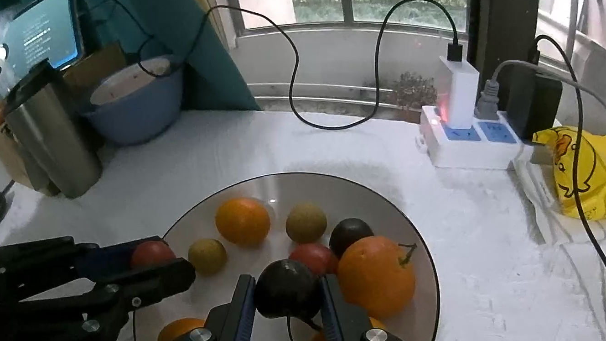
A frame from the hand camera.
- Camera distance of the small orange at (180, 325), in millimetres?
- 133 mm.
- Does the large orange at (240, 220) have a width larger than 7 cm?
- No.
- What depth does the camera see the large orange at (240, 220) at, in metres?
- 0.18 m.
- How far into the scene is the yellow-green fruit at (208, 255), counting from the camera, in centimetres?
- 17 cm.
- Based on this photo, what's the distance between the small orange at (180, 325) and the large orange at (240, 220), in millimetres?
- 76 mm.
